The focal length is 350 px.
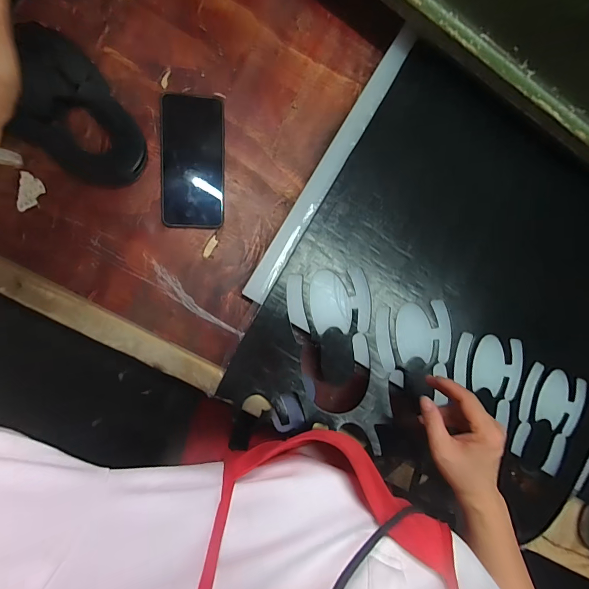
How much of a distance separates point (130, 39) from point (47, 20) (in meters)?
0.09

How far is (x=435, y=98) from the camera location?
18.29 inches

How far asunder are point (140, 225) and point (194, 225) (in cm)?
6.5

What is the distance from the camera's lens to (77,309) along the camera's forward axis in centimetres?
40.5

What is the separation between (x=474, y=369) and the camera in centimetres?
49.8

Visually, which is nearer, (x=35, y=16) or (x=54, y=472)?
(x=54, y=472)

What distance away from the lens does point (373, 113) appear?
45.1 centimetres

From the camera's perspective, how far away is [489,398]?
1.665 ft

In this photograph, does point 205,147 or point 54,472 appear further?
point 205,147

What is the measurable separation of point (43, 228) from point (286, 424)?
0.38 m

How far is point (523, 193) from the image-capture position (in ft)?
1.68

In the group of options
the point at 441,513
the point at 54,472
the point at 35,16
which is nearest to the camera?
the point at 54,472

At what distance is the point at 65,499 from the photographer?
0.21 m

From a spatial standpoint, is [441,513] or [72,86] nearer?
[72,86]

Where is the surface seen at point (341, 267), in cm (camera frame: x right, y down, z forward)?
(6.1, -3.5, 45.6)

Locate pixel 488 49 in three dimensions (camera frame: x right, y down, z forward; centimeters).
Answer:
(22.3, -28.3, 40.2)

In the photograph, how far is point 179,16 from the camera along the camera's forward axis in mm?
427

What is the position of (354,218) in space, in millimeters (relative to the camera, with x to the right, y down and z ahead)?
(78, -99, 456)

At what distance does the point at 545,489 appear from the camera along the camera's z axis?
53.6cm

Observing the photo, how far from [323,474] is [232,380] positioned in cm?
19.0

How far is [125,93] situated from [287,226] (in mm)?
252

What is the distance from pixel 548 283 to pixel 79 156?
2.335 feet

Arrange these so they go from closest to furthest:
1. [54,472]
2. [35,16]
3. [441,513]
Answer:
[54,472], [35,16], [441,513]
